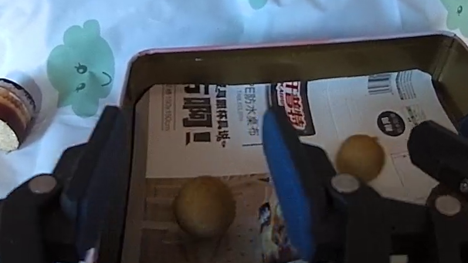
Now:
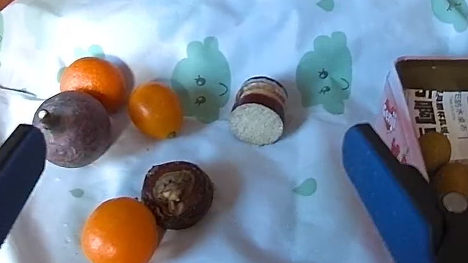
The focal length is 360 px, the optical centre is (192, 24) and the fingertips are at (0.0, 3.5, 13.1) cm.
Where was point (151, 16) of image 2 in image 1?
out of view
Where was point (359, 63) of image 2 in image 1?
[121, 54]
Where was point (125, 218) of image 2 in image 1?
out of view
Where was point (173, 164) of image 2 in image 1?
out of view
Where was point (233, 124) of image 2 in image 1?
out of view
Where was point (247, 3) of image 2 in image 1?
out of view
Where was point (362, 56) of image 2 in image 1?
[123, 46]
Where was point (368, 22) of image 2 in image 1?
[128, 6]
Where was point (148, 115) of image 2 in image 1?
out of view
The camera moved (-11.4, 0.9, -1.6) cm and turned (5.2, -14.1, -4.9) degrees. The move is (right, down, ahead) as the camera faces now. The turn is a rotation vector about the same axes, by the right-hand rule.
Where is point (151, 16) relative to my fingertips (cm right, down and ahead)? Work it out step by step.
Same point in image 1: out of view, so can't triangulate
Depth by eye ≈ 28.4 cm
Right of the camera = (x - centre x) × depth / focal length = (151 - 192) × 28.4 / 360 = -3.2 cm
Down from the camera = (y - centre y) × depth / focal length = (16 - 24) × 28.4 / 360 = -0.6 cm
Offset = (right, down, depth) - fingertips = (-3.2, -0.6, 28.4) - (0.0, 3.5, 13.1) = (-3.2, -4.1, 15.3) cm
Would the fingertips close on that exact spot? no
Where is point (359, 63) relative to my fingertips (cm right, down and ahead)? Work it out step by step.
Same point in image 1: (121, 54)
Lens distortion: too large to triangulate
Depth by eye ≈ 24.2 cm
Right of the camera ≈ 12.2 cm
Down from the camera ≈ 2.8 cm
Offset = (right, down, depth) - fingertips = (12.2, 2.8, 24.2) - (0.0, 3.5, 13.1) = (12.2, -0.7, 11.1) cm
Would the fingertips close on that exact spot? no
